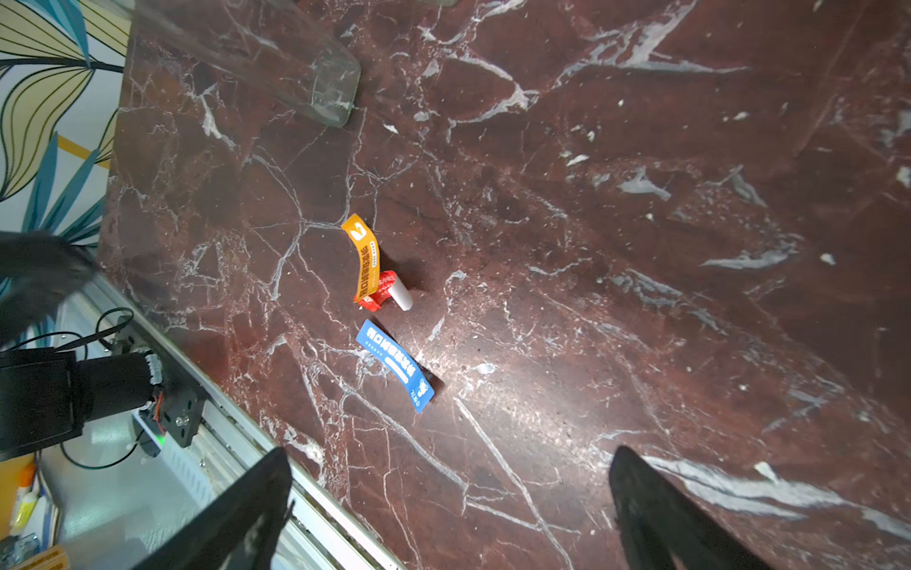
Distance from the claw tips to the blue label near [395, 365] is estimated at one hundred sixty-six millimetres.
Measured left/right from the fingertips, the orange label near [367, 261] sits sixty-seven millimetres left.
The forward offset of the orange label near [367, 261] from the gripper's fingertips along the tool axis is one hundred seventy-six millimetres.
